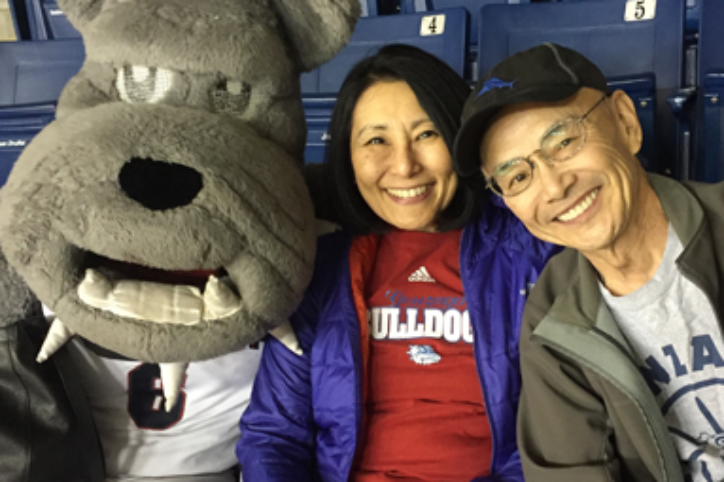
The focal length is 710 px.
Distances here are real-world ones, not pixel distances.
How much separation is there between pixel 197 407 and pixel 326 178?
1.86 ft

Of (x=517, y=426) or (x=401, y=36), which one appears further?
(x=401, y=36)

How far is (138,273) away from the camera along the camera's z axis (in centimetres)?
119

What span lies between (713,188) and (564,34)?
60.5 inches

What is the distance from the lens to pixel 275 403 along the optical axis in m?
1.50

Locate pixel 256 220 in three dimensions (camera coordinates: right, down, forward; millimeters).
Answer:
(-157, -32, 1085)

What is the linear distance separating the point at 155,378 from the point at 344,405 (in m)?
0.44

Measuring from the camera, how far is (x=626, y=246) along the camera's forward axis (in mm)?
1177

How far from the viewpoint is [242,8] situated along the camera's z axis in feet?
4.25

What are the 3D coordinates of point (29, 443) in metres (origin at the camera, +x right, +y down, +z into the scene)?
(-0.59, 0.36, 1.36)

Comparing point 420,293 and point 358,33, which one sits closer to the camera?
point 420,293

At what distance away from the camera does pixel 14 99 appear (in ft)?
11.9

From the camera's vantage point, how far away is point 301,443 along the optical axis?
1488mm

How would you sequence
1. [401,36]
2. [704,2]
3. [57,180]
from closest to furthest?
[57,180]
[704,2]
[401,36]

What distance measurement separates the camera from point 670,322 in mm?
1171

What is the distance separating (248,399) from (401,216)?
1.84ft

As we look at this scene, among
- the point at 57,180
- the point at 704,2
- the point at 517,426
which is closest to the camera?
the point at 57,180

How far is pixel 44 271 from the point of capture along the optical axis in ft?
3.56

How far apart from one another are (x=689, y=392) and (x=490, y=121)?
56 centimetres

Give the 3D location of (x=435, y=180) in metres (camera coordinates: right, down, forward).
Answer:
(0.15, -0.12, 1.40)

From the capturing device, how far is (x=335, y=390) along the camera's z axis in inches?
57.0

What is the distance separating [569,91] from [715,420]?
599 millimetres

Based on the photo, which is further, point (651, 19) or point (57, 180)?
point (651, 19)
